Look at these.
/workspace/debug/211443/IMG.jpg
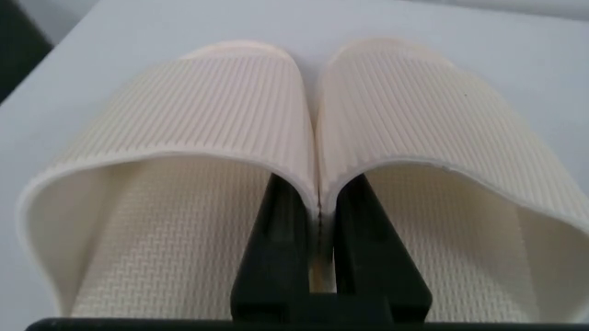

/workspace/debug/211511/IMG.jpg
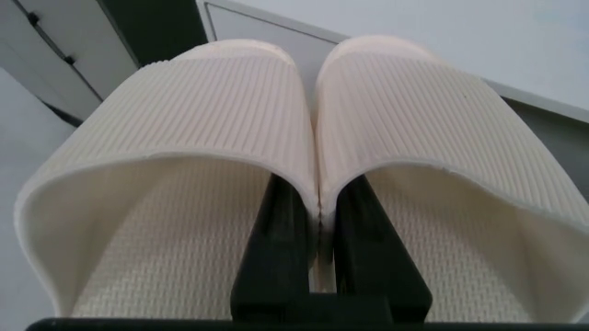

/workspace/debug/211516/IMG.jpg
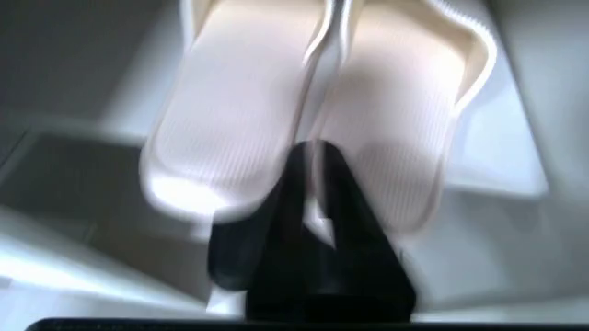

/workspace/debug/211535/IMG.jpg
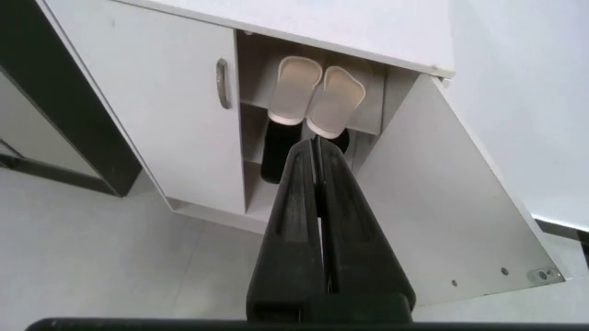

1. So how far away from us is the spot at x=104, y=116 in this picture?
~85.1 centimetres
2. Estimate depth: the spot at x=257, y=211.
~86.8 centimetres
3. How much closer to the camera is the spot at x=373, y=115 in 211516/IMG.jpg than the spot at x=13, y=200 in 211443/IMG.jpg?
3.1 centimetres
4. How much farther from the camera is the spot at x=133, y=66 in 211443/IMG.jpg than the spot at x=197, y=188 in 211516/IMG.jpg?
8.1 centimetres
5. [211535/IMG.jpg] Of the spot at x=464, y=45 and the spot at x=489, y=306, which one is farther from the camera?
the spot at x=489, y=306
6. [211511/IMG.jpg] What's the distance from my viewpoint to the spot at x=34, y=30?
~39.1 centimetres
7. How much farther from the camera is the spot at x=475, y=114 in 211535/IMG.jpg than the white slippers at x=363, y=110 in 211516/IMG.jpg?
51.6 centimetres
